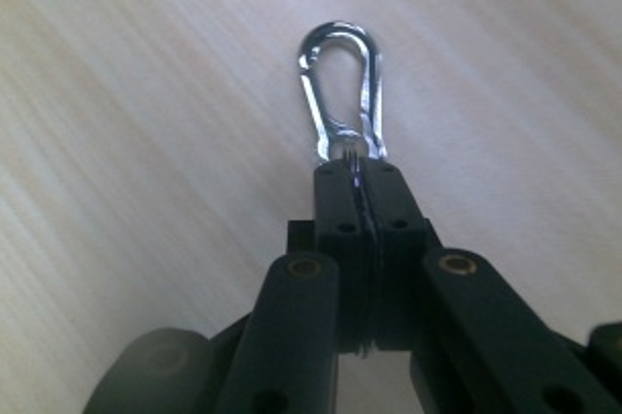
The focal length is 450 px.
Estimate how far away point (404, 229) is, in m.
0.080
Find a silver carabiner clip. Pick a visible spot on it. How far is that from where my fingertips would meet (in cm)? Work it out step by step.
Where the fingertips would meet: pixel (348, 194), depth ≈ 11.2 cm
Silver carabiner clip: pixel (339, 139), depth ≈ 13.3 cm
Forward = object depth - fingertip depth = 13.3 - 11.2 = 2.1 cm
Right of the fingertips ≈ -0.1 cm
Down from the fingertips ≈ -1.5 cm
Distance = sqrt(forward^2 + right^2 + down^2) = sqrt(2.1^2 + (-0.1)^2 + (-1.5)^2) = 2.6 cm
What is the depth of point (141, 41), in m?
0.136
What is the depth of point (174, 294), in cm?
13.4
